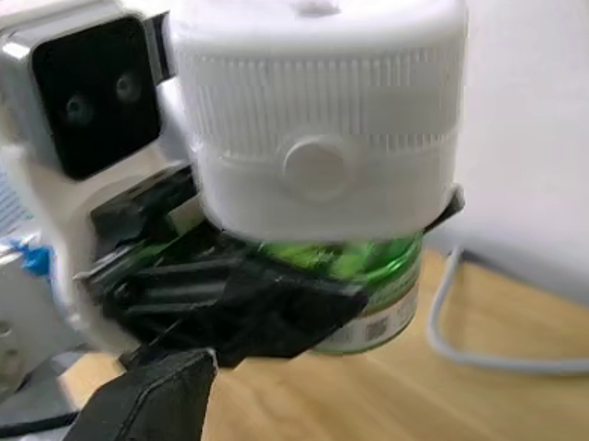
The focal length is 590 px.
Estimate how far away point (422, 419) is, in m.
0.324
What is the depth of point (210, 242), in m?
0.172
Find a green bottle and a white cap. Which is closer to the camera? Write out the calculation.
Green bottle: at (391, 272), depth ≈ 13.3 cm
White cap: at (317, 62), depth ≈ 9.2 cm
Depths: 9.2 < 13.3
Closer: white cap
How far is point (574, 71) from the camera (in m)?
0.270
